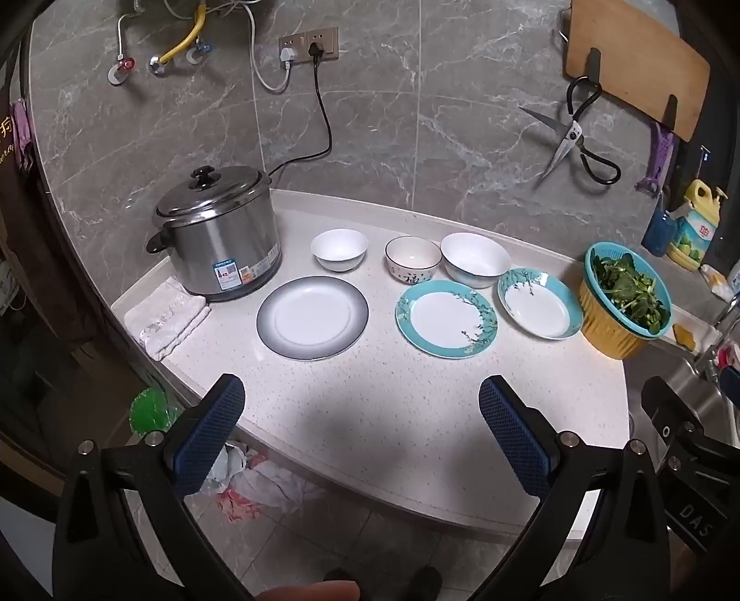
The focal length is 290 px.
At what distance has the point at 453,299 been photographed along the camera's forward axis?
53.1 centimetres

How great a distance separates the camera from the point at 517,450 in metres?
0.076

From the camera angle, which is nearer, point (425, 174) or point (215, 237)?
point (215, 237)

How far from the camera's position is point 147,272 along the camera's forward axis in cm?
51.2

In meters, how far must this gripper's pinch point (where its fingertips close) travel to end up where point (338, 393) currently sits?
0.277

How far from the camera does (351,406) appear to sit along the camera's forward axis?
37.4 centimetres

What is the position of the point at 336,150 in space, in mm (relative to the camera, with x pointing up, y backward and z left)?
(356, -631, 61)

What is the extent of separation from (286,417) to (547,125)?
70.9 cm

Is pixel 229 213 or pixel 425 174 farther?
pixel 425 174

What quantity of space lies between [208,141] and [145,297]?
1.293ft

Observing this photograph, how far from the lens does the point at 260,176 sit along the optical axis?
0.447 m

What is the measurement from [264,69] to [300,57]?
10.9cm

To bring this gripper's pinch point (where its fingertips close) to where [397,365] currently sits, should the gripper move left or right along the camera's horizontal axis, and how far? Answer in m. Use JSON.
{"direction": "right", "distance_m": 0.055}

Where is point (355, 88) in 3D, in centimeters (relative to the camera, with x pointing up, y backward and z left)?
(46.5, -51.6, 1.3)

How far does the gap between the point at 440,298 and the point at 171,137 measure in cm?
66.8

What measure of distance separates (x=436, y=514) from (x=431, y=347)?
25.4 centimetres

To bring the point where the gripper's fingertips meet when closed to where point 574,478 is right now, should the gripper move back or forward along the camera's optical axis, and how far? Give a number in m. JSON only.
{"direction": "back", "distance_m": 0.082}

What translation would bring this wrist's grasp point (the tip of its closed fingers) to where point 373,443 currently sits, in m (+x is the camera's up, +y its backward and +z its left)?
(-0.151, -0.204, -0.016)

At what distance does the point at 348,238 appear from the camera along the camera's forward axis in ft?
2.117

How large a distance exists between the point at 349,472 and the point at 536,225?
2.084 ft

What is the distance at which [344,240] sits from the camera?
2.123 feet

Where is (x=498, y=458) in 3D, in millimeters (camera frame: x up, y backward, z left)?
(-213, -308, -182)

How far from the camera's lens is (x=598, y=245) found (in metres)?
0.497

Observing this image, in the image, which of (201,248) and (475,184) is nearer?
(201,248)

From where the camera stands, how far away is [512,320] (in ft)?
1.622
